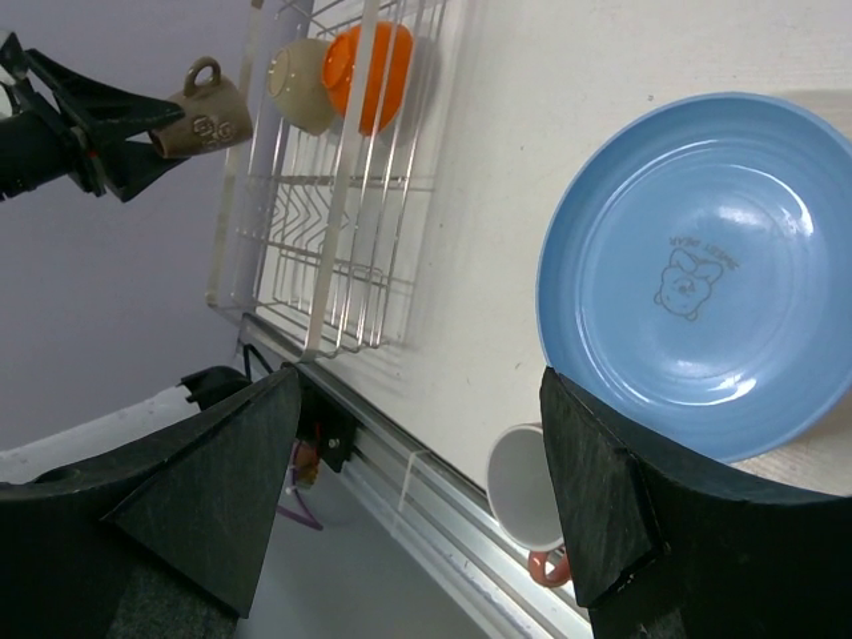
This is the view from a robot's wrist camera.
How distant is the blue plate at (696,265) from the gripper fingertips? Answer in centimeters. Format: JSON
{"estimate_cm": 21.7}
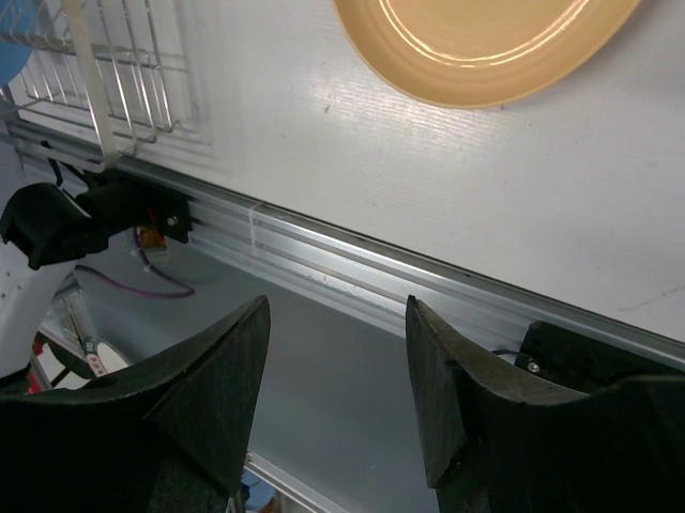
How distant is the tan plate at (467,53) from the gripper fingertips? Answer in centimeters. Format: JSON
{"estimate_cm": 22.1}
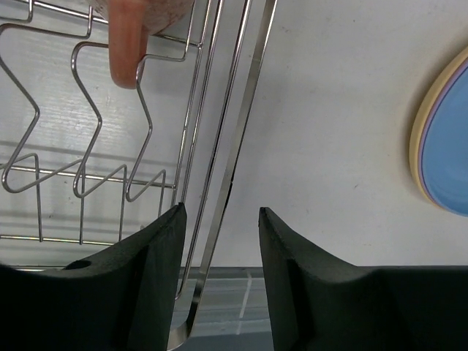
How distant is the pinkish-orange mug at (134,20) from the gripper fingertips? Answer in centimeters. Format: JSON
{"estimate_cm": 9.6}
